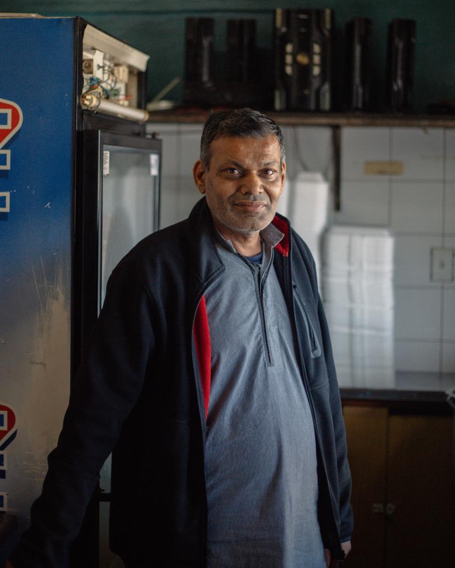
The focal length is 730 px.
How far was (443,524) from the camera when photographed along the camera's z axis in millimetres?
2740

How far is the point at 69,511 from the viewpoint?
141 centimetres

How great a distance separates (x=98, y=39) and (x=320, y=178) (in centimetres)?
154

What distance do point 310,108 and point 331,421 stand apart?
165 centimetres

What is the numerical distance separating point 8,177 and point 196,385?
0.68 m

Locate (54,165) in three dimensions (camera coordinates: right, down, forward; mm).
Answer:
(-401, -275, 1685)

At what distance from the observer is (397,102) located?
292 centimetres

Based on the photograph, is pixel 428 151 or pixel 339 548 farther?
pixel 428 151

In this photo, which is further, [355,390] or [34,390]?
[355,390]

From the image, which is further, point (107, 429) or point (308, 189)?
point (308, 189)

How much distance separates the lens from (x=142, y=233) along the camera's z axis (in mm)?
2245

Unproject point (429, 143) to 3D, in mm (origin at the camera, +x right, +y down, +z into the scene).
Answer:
(874, -610, 3128)

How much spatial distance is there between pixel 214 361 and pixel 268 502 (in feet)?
1.01

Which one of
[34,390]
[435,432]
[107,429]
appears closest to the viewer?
[107,429]

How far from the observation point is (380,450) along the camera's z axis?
2.73m

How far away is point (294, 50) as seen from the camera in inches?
115

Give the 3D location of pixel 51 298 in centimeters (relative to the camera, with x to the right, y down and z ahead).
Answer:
(-41, 3, 171)

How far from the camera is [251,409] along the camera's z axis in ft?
4.90

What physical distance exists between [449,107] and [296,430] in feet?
6.22

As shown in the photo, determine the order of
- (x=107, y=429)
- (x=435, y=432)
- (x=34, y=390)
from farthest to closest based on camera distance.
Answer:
(x=435, y=432)
(x=34, y=390)
(x=107, y=429)

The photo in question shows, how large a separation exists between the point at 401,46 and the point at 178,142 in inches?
40.5

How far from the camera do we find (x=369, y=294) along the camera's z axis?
3.01 m

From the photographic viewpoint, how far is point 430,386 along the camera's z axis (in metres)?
2.97
